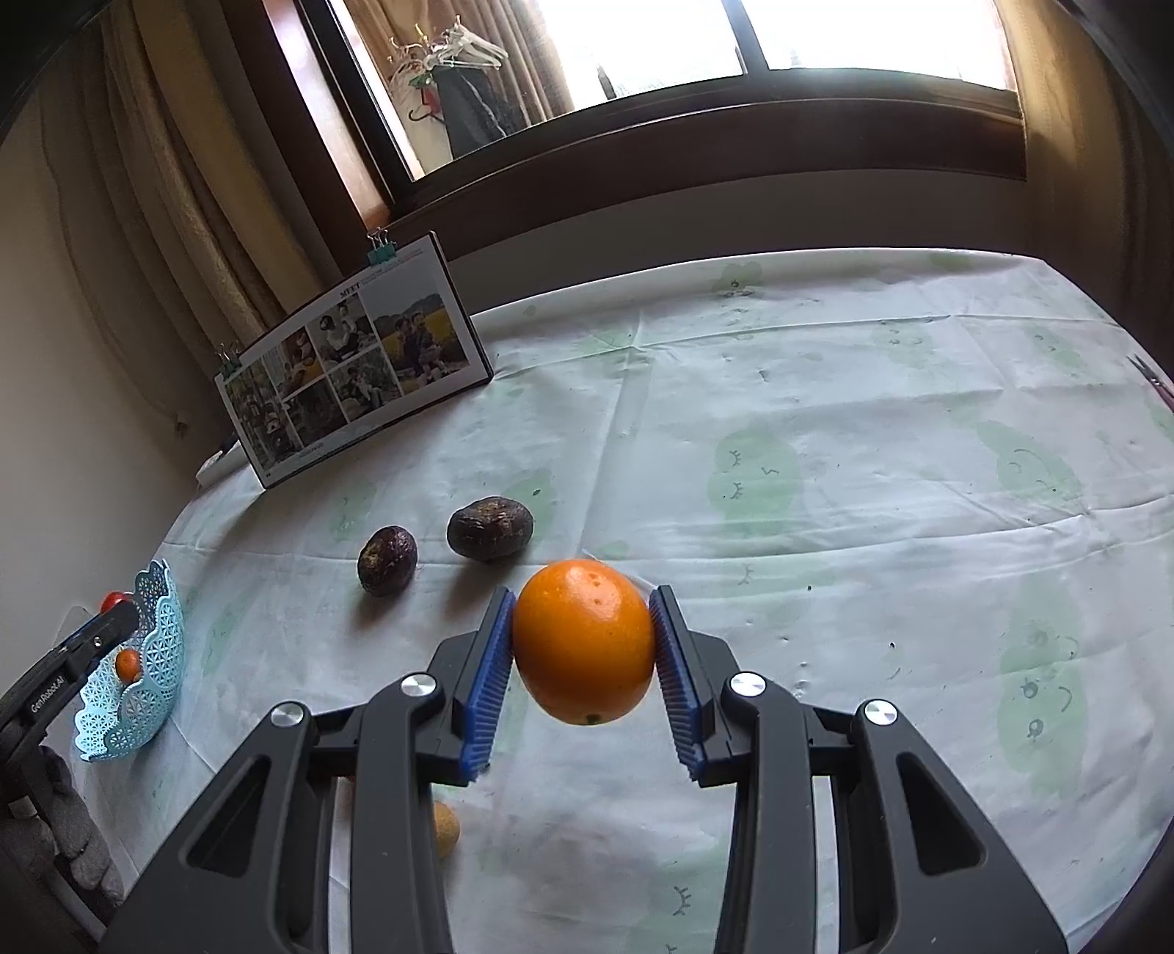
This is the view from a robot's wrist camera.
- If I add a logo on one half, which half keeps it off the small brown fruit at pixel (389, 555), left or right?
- Right
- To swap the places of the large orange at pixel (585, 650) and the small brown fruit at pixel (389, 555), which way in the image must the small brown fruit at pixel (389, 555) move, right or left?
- Right
